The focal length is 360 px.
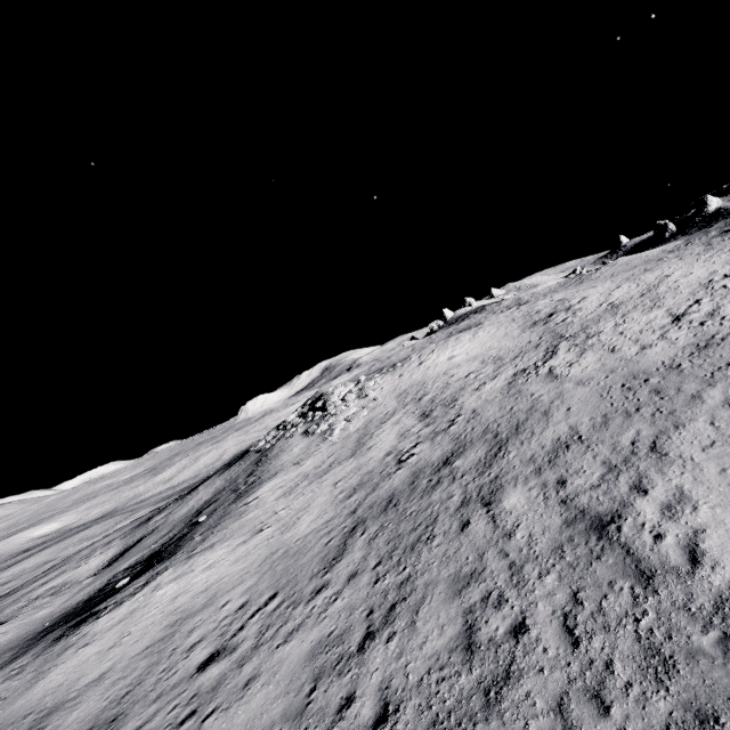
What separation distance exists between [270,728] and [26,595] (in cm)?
3529

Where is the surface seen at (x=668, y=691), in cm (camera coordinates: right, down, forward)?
(489, 526, 587)

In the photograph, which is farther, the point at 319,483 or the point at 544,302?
the point at 544,302

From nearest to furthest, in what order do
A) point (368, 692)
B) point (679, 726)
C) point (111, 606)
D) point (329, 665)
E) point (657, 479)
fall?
point (679, 726) < point (368, 692) < point (329, 665) < point (657, 479) < point (111, 606)

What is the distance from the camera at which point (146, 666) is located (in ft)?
40.7

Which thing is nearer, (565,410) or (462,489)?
(462,489)

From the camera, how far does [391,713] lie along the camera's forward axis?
7453mm

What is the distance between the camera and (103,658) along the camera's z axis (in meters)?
13.8

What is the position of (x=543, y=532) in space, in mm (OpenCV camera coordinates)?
(5043, 4721, 10312)

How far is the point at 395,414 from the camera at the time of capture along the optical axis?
25938 mm

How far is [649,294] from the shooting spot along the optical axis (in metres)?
25.2

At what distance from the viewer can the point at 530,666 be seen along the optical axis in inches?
282

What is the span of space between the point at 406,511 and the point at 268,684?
6.89m

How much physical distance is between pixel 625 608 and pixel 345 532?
999 cm

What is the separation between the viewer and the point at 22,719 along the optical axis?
40.5 ft

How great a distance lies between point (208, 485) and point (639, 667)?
36562 millimetres

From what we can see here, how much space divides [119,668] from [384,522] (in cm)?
1058

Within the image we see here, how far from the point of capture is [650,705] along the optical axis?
5805 millimetres

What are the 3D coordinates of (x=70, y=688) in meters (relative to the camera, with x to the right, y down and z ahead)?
(-10.42, 11.43, 12.90)

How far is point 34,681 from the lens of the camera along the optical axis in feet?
46.3

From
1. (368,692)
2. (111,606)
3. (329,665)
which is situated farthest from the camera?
(111,606)

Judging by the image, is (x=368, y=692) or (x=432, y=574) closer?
(x=368, y=692)

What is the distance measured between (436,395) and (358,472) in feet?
28.1
